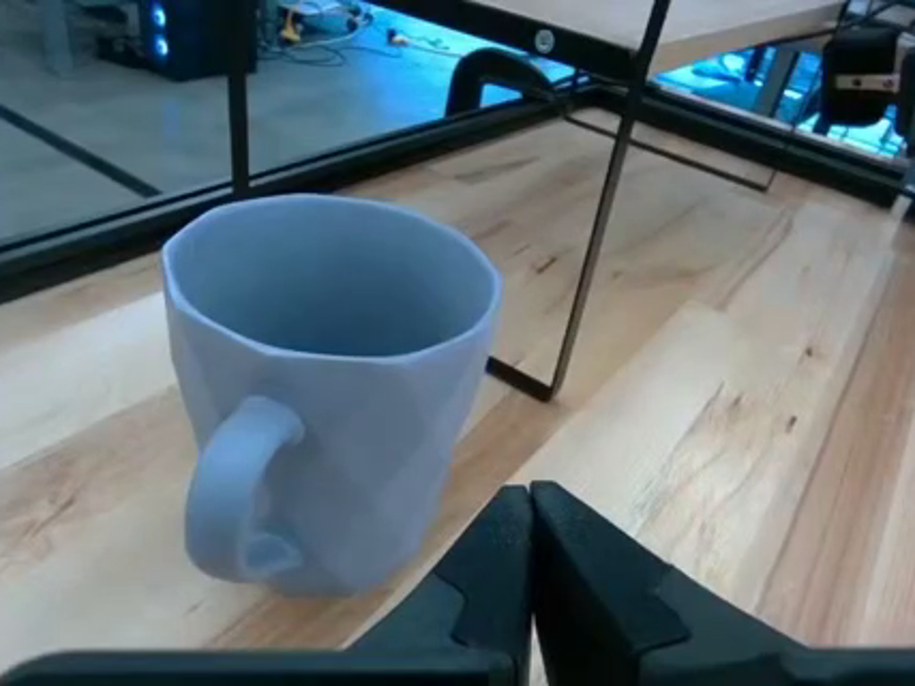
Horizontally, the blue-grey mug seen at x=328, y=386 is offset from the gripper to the left.
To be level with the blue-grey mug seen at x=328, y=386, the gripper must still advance 4.8 cm.
